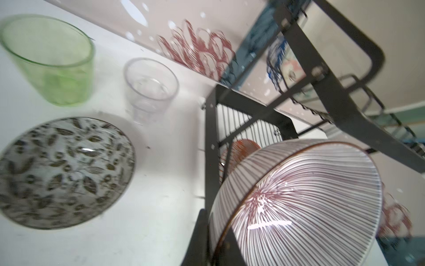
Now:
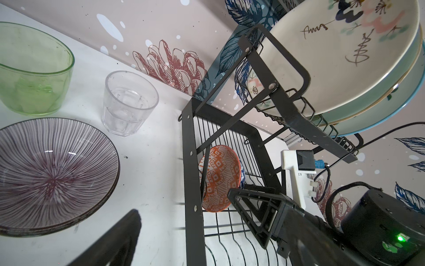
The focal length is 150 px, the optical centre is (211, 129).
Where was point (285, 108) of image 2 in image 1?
[335, 104]
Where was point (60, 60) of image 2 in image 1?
[81, 51]
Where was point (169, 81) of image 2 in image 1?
[194, 65]
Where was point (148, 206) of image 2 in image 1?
[168, 198]
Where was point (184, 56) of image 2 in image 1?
[209, 37]
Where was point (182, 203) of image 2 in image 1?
[202, 197]
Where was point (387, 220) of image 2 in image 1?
moved
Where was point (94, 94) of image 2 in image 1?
[119, 83]
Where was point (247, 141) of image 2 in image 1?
[277, 132]
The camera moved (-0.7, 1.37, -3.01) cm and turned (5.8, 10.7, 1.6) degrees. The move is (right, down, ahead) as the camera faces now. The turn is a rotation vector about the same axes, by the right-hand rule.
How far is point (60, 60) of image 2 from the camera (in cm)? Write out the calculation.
Match in image 1: (81, 51)
Lens distortion: small, but non-square pixels can throw off triangulation
Estimated depth ≈ 22.5 cm
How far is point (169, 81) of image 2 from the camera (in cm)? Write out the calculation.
Match in image 1: (194, 65)
Lens distortion: small
Corrected for the turn = (194, 65) rotated by (-5.8, -10.7, -1.6) degrees = (164, 81)
Shift in x = 164 - 169 = -5 px, too small to triangulate
Estimated depth ≈ 50.6 cm
